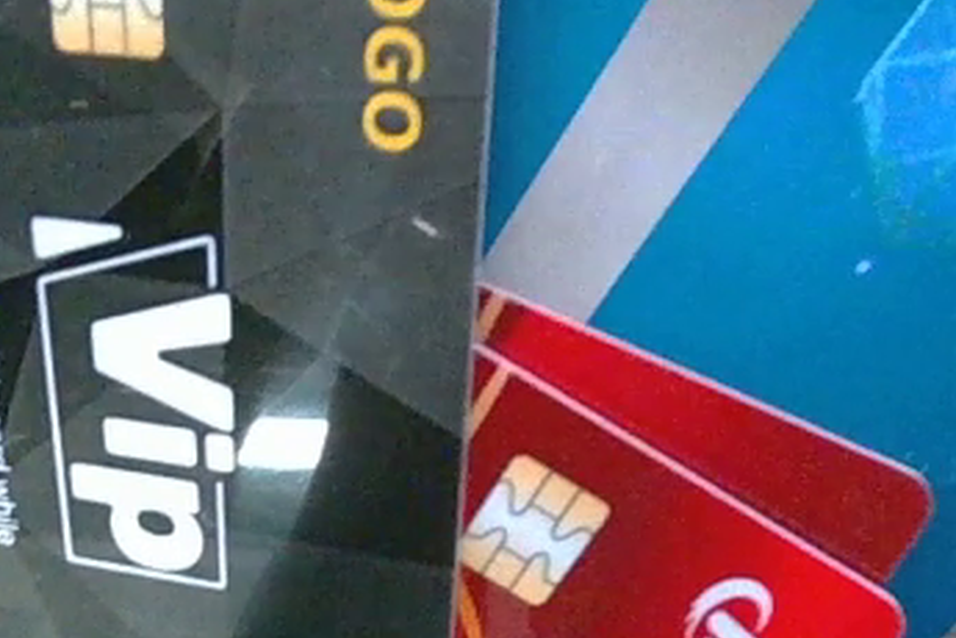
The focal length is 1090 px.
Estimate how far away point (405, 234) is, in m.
0.073
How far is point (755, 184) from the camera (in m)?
0.068
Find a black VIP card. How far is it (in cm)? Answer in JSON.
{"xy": [139, 70], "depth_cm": 7.1}
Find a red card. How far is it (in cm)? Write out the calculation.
Pixel: (835, 492)
Edges: (484, 297), (915, 537)
Size in pixels = √((915 − 484)² + (537 − 297)²) = 493 px
Physical size ≈ 3.5 cm
Depth = focal length × physical size ÷ size in pixels = 1090 × 3.5 ÷ 493 = 7.7 cm
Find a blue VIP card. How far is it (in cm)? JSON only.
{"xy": [915, 117], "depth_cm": 6.4}
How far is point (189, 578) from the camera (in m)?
0.089
